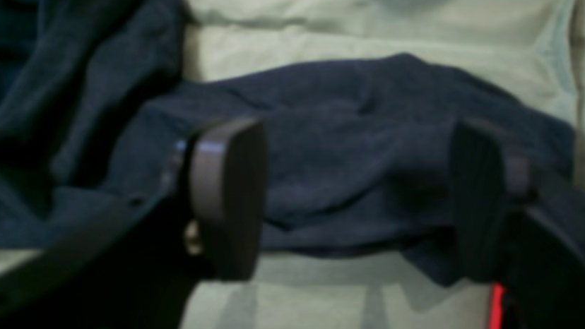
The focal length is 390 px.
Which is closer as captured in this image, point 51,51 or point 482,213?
point 482,213

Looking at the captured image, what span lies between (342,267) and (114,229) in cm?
14.2

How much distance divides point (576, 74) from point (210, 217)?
0.633 feet

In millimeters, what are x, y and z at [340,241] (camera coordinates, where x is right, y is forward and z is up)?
(24, 186, -38)

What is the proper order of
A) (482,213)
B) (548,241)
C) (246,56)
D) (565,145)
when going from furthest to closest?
(246,56), (565,145), (482,213), (548,241)

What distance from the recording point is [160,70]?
23.9 cm

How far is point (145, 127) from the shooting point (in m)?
0.231

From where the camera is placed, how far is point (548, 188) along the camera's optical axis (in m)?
0.073

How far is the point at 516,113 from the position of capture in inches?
6.86

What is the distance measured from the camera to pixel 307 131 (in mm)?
193

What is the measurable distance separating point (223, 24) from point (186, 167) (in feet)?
0.604

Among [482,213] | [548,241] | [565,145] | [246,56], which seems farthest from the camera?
[246,56]

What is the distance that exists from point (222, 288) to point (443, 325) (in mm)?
115

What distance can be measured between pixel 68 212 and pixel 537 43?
269 millimetres

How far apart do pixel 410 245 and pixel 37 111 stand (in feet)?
0.709

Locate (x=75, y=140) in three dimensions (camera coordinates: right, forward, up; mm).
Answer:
(-118, 236, 13)

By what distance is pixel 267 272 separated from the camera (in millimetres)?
208

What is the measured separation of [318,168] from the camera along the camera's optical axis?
0.191m

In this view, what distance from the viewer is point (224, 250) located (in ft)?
0.290

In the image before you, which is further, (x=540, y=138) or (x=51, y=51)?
(x=51, y=51)

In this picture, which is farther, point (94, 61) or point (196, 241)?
point (94, 61)

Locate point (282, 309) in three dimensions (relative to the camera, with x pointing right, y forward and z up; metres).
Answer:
(-0.004, 0.202, -0.075)

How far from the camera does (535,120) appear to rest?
17.0 cm
